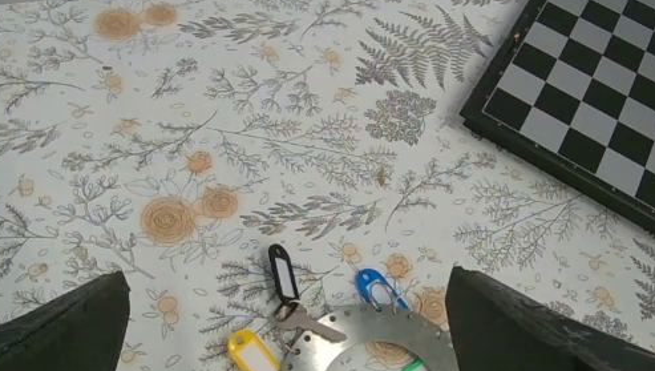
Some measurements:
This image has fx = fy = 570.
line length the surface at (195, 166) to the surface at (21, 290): 15.3cm
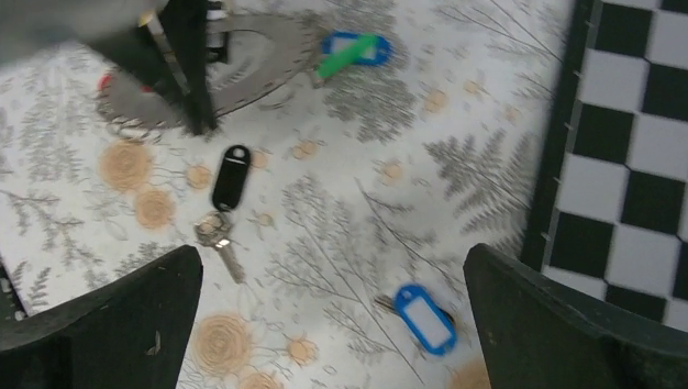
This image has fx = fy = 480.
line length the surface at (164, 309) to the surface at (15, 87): 34.2cm
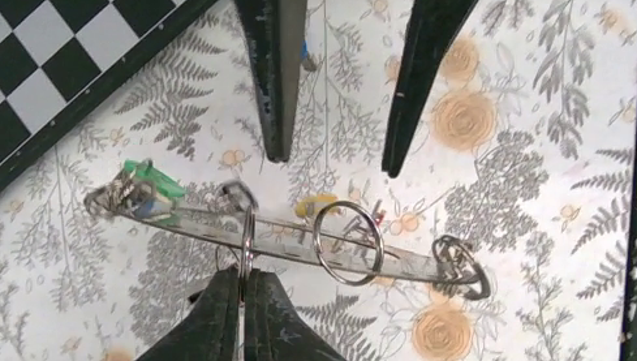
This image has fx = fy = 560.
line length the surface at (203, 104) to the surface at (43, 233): 16.1cm
